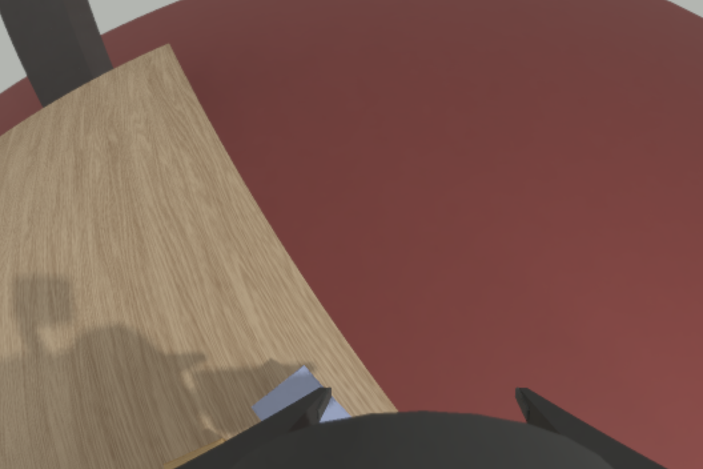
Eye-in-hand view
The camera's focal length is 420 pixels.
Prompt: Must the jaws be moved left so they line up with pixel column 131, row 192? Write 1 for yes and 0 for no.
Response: 1

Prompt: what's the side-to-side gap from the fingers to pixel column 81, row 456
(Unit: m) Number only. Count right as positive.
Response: -0.233

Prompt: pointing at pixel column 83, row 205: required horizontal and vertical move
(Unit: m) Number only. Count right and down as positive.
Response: -0.363, -0.073

